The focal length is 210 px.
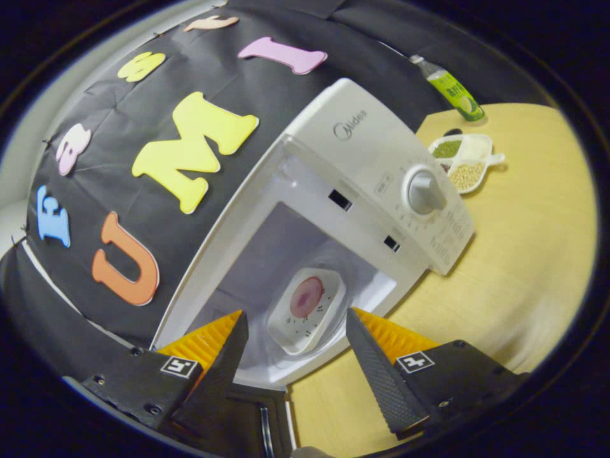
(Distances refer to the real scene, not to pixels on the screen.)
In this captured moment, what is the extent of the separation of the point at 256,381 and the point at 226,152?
597 millimetres

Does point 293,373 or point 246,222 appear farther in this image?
point 293,373

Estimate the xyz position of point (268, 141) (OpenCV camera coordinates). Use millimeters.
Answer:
(-96, -276, 510)

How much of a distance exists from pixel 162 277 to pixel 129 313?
31.0 centimetres

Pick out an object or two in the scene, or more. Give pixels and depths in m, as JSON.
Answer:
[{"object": "white square plate", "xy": [303, 313], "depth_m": 0.320}]

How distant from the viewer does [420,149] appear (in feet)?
0.462

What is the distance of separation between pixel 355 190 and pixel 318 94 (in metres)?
0.546

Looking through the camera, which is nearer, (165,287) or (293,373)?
(293,373)

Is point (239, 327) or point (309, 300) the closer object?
point (239, 327)

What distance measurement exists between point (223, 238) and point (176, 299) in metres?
0.098

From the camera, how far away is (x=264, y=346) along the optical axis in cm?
31.6

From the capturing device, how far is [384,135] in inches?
5.16

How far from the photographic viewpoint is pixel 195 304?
17.4cm

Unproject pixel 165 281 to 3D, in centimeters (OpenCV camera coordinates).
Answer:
(-44.8, 19.2, 52.4)

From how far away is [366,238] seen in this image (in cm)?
19.0

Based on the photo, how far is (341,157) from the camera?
0.130m

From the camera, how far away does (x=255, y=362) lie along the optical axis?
0.261m

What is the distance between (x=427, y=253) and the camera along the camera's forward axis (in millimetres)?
174
